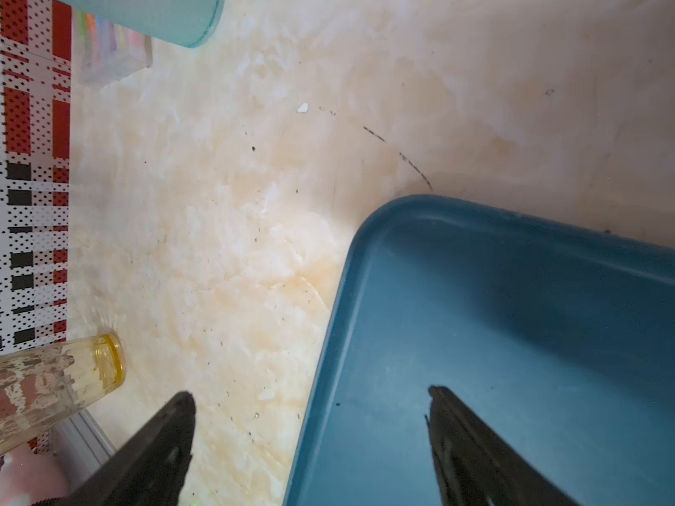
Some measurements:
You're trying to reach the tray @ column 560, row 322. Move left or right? To reach the tray @ column 560, row 322, the hand has to go right.
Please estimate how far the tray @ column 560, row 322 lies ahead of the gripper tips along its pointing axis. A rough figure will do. In the gripper's forward direction, the gap from the tips to the tray @ column 560, row 322 measures 3 cm.
